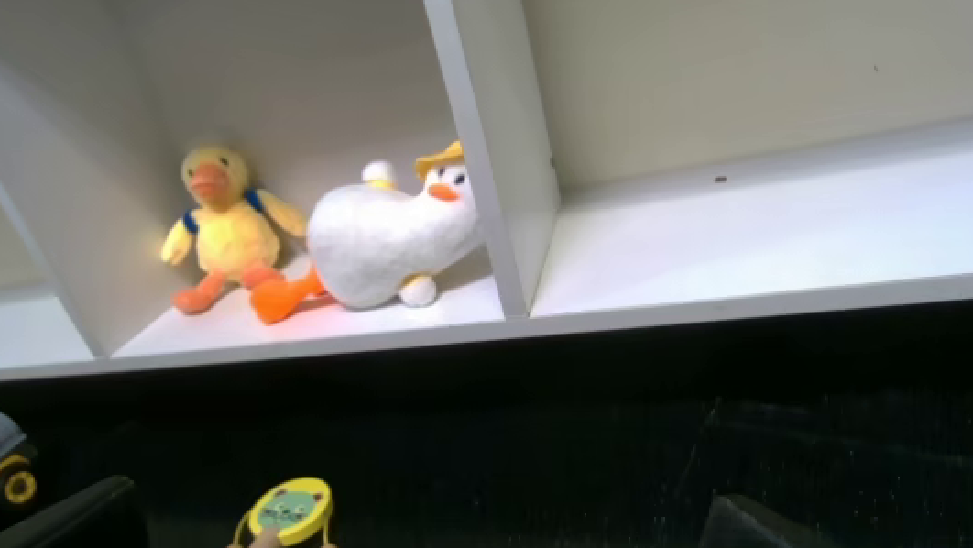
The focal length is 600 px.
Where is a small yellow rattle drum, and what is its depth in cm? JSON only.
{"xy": [290, 514], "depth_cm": 34.2}
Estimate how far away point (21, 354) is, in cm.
49.1
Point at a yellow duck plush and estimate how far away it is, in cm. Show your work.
Pixel: (228, 224)
Edges: (176, 223), (279, 247)
Size in the image = √((279 - 176)² + (247 - 223)²) = 106 px
Actual size ≈ 8.9 cm
Distance from the camera = focal length · actual size / size in the image = 600 · 8.9 / 106 = 50.4 cm
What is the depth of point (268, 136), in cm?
49.3
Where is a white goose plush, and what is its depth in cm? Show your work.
Pixel: (391, 237)
Edges: (346, 185), (377, 304)
Size in the image = √((377 - 346)² + (304 - 185)²) = 123 px
Actual size ≈ 7.6 cm
Distance from the camera = focal length · actual size / size in the image = 600 · 7.6 / 123 = 37.1 cm
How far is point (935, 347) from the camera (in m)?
0.34
